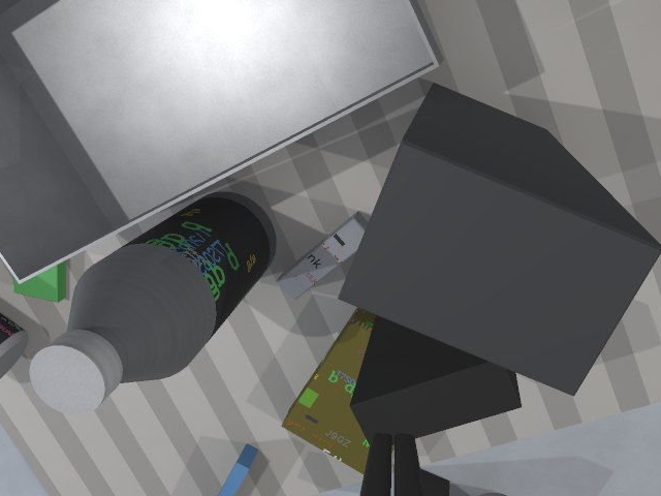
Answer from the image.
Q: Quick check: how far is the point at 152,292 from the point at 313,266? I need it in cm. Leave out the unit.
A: 13
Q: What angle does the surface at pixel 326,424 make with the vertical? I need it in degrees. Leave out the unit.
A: 90
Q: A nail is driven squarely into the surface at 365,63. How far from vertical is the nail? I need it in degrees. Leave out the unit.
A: 0
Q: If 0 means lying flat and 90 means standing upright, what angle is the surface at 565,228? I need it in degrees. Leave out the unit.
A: 0
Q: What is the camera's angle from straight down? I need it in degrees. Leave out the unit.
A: 22
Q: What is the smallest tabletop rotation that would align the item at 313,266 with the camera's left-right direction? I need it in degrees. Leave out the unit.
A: 42
